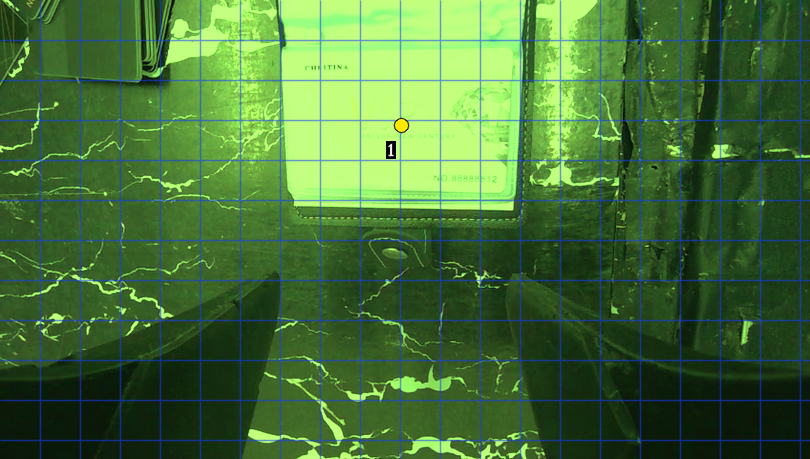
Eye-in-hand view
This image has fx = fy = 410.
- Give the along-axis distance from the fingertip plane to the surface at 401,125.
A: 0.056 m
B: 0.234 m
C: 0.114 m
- A
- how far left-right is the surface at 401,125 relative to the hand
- right by 0.004 m
